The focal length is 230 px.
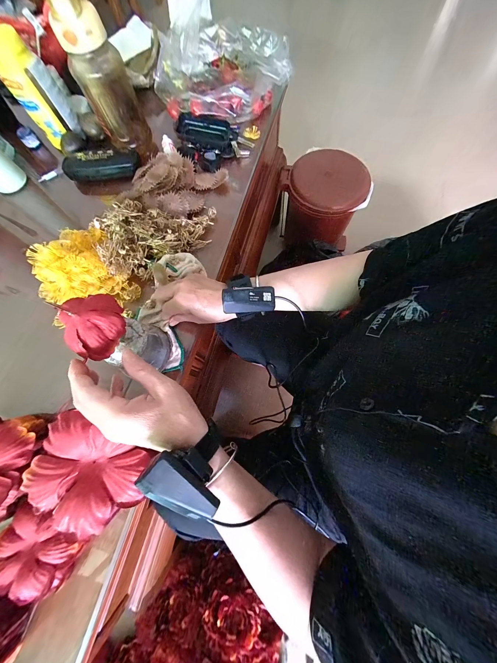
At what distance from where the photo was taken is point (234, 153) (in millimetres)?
491

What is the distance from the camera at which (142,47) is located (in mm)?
542

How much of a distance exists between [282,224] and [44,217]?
2.651 feet

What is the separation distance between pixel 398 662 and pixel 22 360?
2.812ft

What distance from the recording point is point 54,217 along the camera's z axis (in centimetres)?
57.8

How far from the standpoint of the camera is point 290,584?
217 mm

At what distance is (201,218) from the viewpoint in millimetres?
437

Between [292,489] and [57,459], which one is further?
[292,489]

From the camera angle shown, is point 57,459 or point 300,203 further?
point 300,203

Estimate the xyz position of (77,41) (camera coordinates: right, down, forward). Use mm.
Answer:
(-254, -431, 343)

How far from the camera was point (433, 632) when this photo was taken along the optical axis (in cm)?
13.3

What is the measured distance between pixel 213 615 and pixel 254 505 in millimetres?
513

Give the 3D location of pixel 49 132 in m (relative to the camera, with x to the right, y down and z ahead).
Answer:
(-0.422, -0.422, 0.490)

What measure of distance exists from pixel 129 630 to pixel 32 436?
781mm

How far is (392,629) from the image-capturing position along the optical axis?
6.05 inches

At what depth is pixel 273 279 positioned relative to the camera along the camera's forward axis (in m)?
0.345

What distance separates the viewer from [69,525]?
0.245 meters

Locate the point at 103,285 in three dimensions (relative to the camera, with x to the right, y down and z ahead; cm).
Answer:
(-24.9, -7.9, 39.6)

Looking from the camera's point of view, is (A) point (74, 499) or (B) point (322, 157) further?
(B) point (322, 157)

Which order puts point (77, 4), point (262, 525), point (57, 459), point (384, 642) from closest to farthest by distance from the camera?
point (384, 642) < point (262, 525) < point (57, 459) < point (77, 4)

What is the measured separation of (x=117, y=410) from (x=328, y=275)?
0.314 metres

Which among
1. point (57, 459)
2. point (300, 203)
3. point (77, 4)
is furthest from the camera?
point (300, 203)

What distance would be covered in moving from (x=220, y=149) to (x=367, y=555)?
66.5 cm
